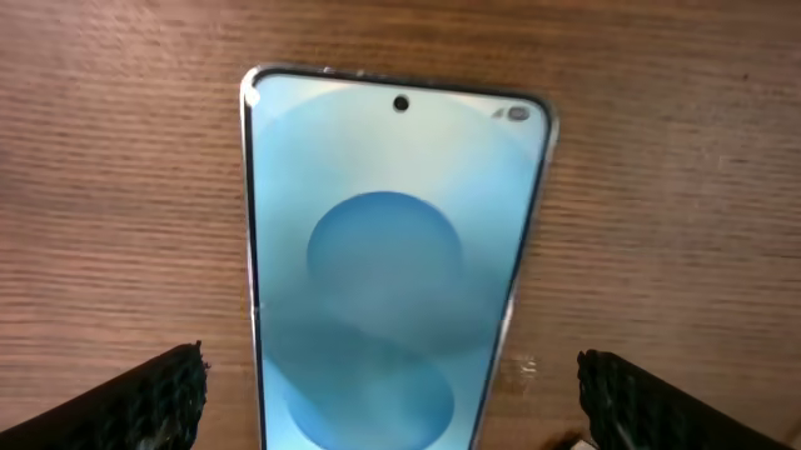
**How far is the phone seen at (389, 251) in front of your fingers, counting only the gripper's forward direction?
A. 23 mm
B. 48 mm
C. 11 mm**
A.

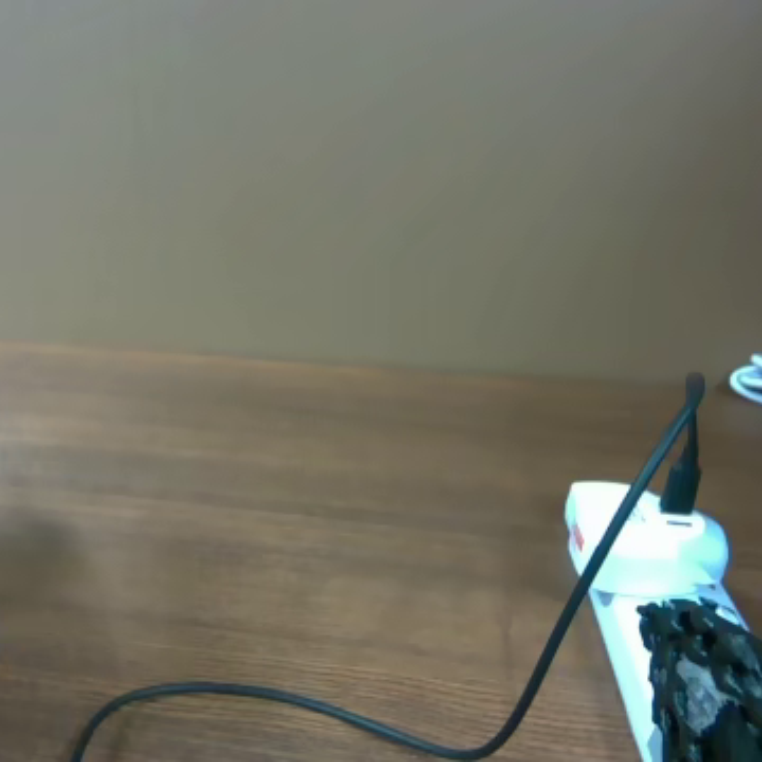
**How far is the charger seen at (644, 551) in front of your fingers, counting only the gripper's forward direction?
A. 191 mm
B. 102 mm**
A.

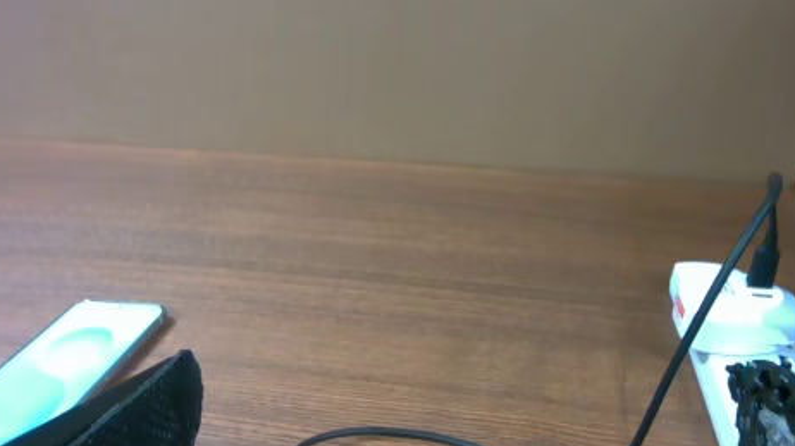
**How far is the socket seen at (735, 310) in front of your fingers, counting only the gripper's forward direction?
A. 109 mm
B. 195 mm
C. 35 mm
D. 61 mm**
B.

